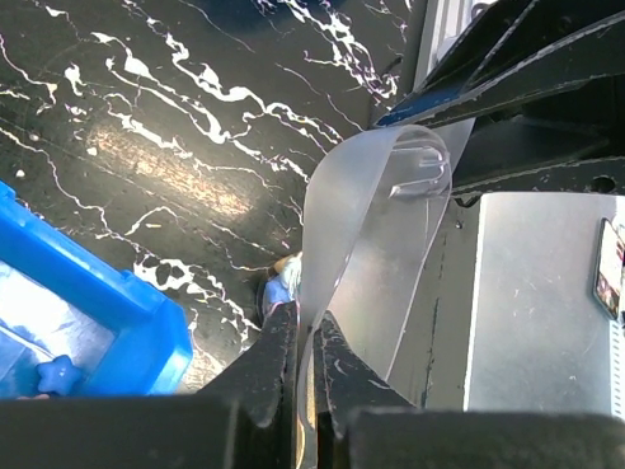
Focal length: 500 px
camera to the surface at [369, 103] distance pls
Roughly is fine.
Measured from the camera, the surface at [369, 103] is 0.54 m away.
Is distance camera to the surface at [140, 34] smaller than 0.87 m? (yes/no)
Yes.
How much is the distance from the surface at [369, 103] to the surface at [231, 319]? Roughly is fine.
The distance from the surface at [369, 103] to the surface at [231, 319] is 0.29 m.
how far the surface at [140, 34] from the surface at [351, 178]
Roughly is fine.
Between the surface at [140, 34] and the surface at [351, 178], the distance is 0.31 m.
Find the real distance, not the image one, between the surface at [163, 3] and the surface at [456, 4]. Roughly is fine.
The real-world distance between the surface at [163, 3] and the surface at [456, 4] is approximately 0.44 m.
